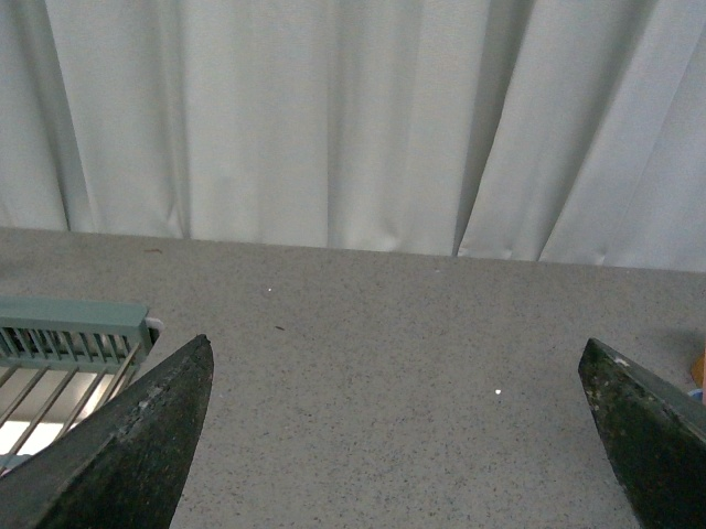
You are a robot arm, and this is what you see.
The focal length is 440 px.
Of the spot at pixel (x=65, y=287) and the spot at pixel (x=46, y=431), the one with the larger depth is the spot at pixel (x=65, y=287).
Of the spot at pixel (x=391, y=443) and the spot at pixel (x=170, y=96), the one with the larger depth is the spot at pixel (x=170, y=96).
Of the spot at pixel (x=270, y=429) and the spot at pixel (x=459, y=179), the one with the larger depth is the spot at pixel (x=459, y=179).
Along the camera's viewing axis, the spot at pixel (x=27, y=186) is 0.619 meters out.
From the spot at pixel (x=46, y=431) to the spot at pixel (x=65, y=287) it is 0.196 meters.
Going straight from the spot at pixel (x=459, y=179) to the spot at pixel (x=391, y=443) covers 0.353 meters.
